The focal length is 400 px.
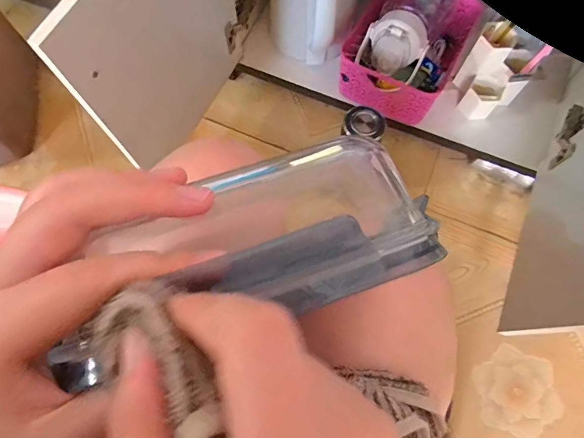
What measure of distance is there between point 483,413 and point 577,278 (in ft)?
0.980

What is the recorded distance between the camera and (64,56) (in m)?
0.395

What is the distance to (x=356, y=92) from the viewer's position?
0.687 m

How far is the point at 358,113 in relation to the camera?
0.581 m

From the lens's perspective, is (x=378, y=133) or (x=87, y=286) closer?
(x=87, y=286)

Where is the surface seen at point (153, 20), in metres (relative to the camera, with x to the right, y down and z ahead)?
(-0.180, -0.258, 0.516)

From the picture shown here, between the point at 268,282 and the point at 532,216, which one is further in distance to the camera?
the point at 532,216

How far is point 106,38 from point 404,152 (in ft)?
1.779

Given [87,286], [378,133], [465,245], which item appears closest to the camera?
[87,286]

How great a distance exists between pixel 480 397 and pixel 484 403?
10mm

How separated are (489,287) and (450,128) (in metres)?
0.297

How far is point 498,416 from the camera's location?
0.635 metres

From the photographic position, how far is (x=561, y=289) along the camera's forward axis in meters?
0.490

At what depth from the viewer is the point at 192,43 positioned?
24.08 inches

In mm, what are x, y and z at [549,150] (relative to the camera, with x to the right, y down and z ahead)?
(437, -117, 673)

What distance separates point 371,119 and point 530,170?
1.026 feet

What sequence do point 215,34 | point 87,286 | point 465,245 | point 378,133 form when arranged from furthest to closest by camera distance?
point 465,245, point 215,34, point 378,133, point 87,286

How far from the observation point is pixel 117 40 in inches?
18.48

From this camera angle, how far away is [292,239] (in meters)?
0.139

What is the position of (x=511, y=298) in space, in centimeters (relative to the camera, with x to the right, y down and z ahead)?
(32.8, 11.9, 59.4)

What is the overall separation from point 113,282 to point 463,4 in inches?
30.18

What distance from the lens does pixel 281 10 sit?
0.672 meters
